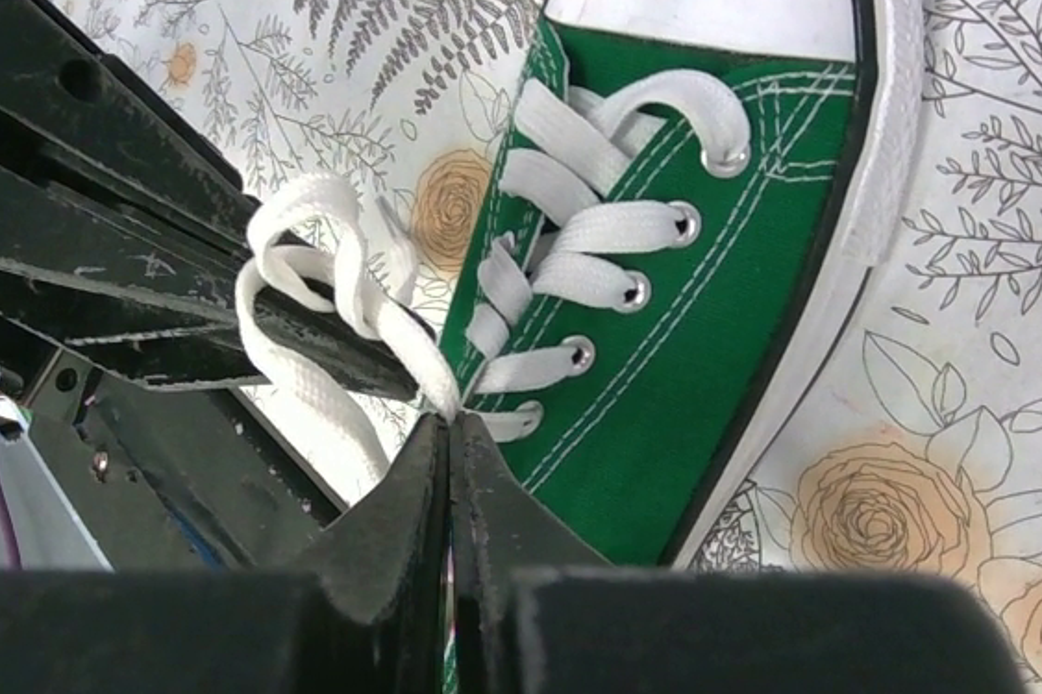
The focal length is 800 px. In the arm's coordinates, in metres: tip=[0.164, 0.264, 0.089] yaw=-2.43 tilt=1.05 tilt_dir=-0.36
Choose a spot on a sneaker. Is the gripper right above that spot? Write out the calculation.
Sneaker: at (700, 171)
Spot straight below the gripper: (565, 413)
Gap right in the image ≈ 0.030 m
Gap up in the image ≈ 0.051 m
Image right, in the arm's axes = (cos(yaw), sin(yaw)) = (cos(-2.43), sin(-2.43)) = (-0.757, -0.653)
Image up, in the arm's axes = (-sin(yaw), cos(yaw)) = (0.653, -0.757)
Move = gap right * image right + gap up * image up = 0.030 * (-0.757, -0.653) + 0.051 * (0.653, -0.757) = (0.011, -0.058) m
Goal = tip + move = (0.164, 0.264) + (0.011, -0.058) = (0.175, 0.206) m
Distance to move = sqrt(0.011^2 + (-0.058)^2) = 0.059 m
Lined up (within 0.02 m)? 0.059 >= 0.02, so no
